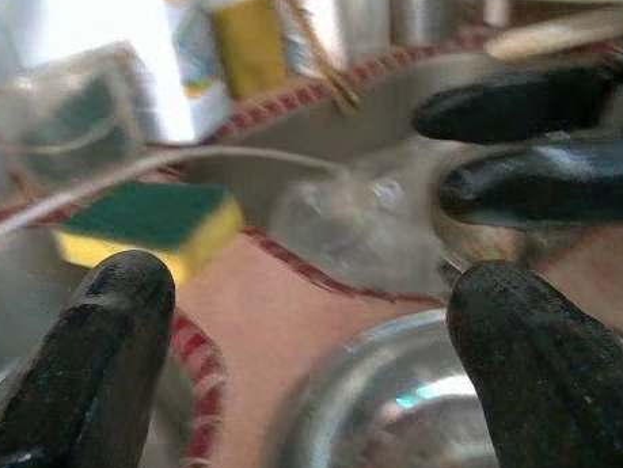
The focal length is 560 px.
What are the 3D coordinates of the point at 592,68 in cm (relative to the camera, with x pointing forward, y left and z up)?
(21.1, -10.3, 6.1)

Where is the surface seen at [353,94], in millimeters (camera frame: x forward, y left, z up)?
(575, -42, 145)

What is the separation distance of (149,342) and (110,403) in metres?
0.020

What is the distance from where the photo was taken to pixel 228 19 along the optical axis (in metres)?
0.521

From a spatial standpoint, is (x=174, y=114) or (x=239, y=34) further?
(x=239, y=34)

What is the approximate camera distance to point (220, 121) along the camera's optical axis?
49.0cm

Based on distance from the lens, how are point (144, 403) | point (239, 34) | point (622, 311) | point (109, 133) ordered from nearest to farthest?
point (144, 403) < point (622, 311) < point (109, 133) < point (239, 34)

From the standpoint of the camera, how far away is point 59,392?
0.061m

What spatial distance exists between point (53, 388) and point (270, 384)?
0.566 feet

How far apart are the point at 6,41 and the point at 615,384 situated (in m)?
0.502

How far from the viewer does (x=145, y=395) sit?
8.5cm

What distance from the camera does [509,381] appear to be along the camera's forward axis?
83 mm

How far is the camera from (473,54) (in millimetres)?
620

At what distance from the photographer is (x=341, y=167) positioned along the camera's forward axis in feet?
1.910

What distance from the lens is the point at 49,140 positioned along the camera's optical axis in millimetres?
379

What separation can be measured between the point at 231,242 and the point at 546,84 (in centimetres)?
19.0

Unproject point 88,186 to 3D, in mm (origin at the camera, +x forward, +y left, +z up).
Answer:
(407, 170, 37)

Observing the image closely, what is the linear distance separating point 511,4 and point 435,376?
1.771 ft

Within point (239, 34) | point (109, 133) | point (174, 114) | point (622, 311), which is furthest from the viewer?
point (239, 34)

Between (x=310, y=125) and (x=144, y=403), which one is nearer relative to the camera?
(x=144, y=403)

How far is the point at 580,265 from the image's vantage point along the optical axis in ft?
0.870

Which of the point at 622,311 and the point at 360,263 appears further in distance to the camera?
the point at 360,263

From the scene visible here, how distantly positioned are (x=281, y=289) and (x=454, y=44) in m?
0.459
